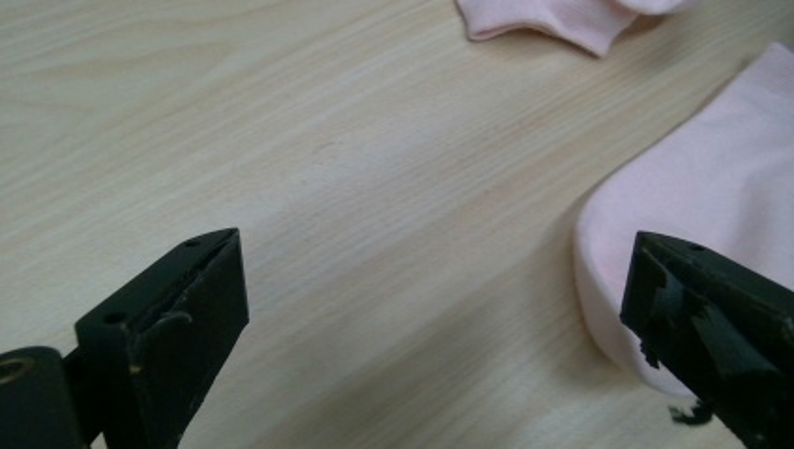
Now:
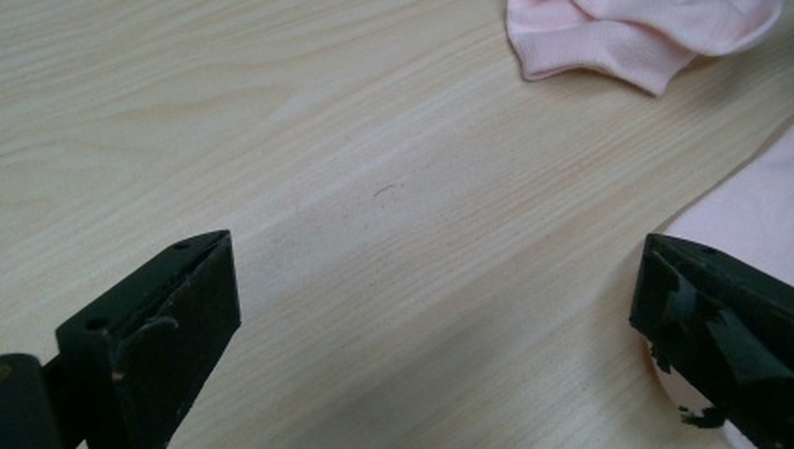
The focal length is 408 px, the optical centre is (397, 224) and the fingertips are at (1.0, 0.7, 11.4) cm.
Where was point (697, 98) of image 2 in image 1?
[640, 60]
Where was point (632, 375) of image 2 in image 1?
[563, 324]
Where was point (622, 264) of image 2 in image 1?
[559, 219]
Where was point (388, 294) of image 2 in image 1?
[324, 248]
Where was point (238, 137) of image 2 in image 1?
[174, 94]
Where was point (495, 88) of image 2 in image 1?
[439, 48]
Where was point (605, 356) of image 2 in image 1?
[539, 307]
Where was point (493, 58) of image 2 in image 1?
[438, 19]
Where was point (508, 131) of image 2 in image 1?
[451, 90]
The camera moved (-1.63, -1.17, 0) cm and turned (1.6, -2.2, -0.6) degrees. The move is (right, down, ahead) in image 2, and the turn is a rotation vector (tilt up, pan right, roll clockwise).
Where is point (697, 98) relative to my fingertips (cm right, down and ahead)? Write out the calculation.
In image 1: (640, 60)
Lens distortion: small
With the camera's turn undone = (640, 60) rotated by (-1.6, 2.2, 0.6) degrees = (661, 72)
Disparity in x = 661 - 697 = -36 px
Pixels from centre = 661 - 397 = 264 px
Depth = (focal length × move right - pixels from centre × move ahead) / disparity = (408 × (-1.63) - 264 × 0) / (-36) = (-665.04 - 0) / (-36) = -665.04 / (-36) = 18.5 cm
Right of the camera ≈ 13.8 cm
Down from the camera ≈ -5.8 cm
From the fingertips = (right, down, depth) - fingertips = (13.8, -5.8, 18.5) - (1.0, 0.7, 11.4) = (12.8, -6.5, 7.1) cm
If I closed now, would that point be between the fingertips? no
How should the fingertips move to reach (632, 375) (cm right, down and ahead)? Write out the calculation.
In image 1: (563, 324)
Lens distortion: small
With the camera's turn undone = (563, 324) rotated by (-1.6, 2.2, 0.6) degrees = (582, 340)
Disparity in x = 582 - 632 = -50 px
Pixels from centre = 582 - 397 = 185 px
Depth = (focal length × move right - pixels from centre × move ahead) / disparity = (408 × (-1.63) - 185 × 0) / (-50) = (-665.04 - 0) / (-50) = -665.04 / (-50) = 13.3 cm
Right of the camera = (x - centre x) × depth / focal length = (632 - 397) × 13.3 / 408 = 7.7 cm
Down from the camera = (y - centre y) × depth / focal length = (375 - 224) × 13.3 / 408 = 4.9 cm
From the fingertips = (right, down, depth) - fingertips = (7.7, 4.9, 13.3) - (1.0, 0.7, 11.4) = (6.7, 4.2, 1.9) cm
If I closed now, would that point be between the fingertips? no
